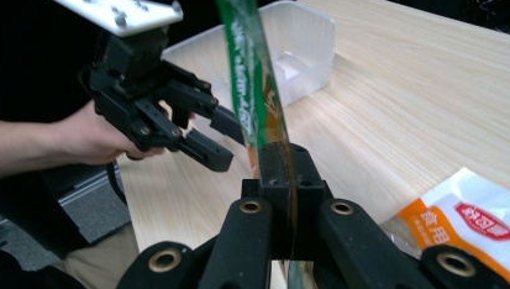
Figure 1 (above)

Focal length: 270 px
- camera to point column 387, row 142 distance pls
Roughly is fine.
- About 32cm from the camera.
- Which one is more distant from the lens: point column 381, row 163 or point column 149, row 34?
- Point column 381, row 163 is the more distant one.
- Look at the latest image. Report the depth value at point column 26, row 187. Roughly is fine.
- 43cm or so.
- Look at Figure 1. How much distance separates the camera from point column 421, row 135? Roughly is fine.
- The camera is 32cm from point column 421, row 135.
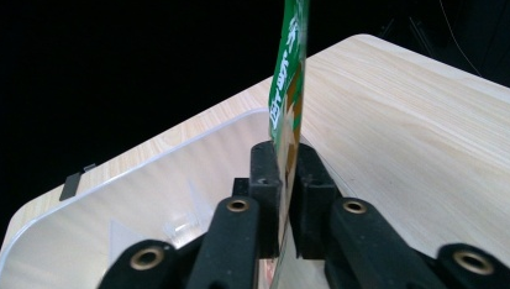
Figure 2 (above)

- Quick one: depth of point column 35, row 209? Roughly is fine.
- I'd say 37cm.
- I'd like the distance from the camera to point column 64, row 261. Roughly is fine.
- 23cm, roughly.
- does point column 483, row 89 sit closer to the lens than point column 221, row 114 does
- yes
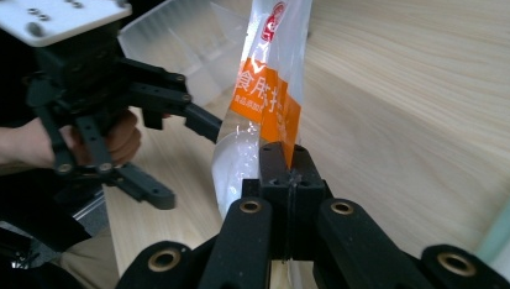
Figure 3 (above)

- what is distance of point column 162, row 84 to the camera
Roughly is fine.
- I'd say 22cm.
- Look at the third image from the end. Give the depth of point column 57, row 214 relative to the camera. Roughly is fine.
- Point column 57, row 214 sits about 49cm away.
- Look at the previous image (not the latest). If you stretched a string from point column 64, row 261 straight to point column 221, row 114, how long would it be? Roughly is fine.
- Looks like 25cm.
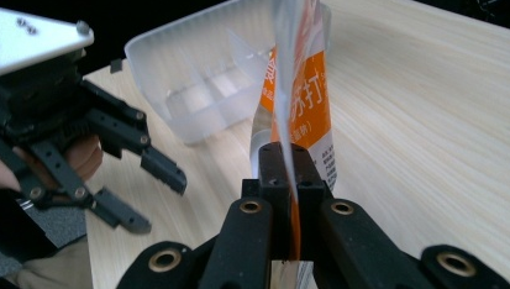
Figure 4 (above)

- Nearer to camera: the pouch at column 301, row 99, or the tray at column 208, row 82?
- The pouch is the nearer one.
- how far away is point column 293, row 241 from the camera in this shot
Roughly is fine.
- Approximately 8cm.
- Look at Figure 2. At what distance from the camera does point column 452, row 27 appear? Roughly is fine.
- Roughly 108cm.
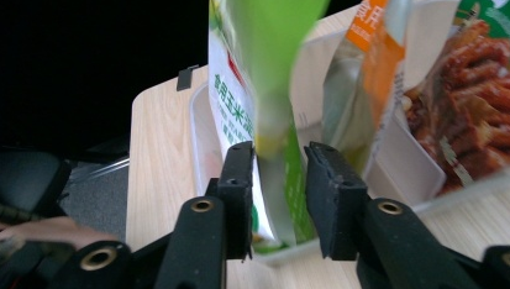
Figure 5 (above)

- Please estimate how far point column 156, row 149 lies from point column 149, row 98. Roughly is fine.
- About 11cm apart.
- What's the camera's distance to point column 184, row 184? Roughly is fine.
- It's about 29cm away.
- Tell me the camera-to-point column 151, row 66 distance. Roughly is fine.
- It's 90cm away.
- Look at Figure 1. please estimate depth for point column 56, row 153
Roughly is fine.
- About 29cm.
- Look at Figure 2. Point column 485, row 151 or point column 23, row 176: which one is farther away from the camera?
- Point column 23, row 176, by depth.
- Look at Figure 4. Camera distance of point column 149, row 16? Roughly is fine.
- I'd say 89cm.
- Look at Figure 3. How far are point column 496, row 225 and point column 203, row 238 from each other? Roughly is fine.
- Roughly 21cm.
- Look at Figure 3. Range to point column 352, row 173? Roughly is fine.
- It's about 22cm away.
